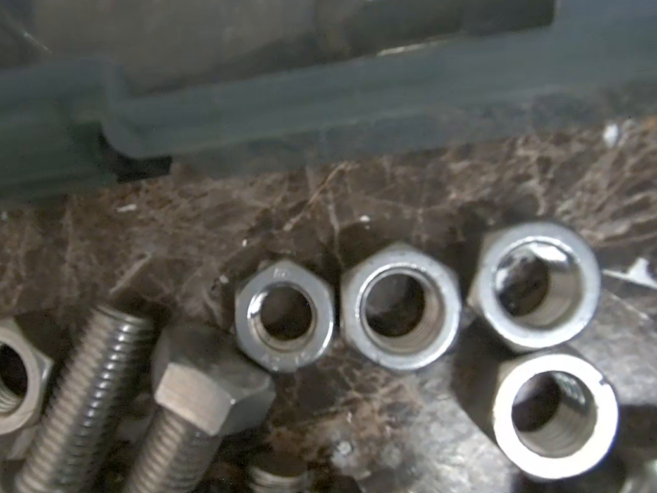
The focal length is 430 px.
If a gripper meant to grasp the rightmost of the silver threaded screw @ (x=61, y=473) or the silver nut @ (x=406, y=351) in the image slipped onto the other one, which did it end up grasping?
the silver threaded screw
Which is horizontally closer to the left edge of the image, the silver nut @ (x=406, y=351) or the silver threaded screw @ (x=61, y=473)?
the silver threaded screw
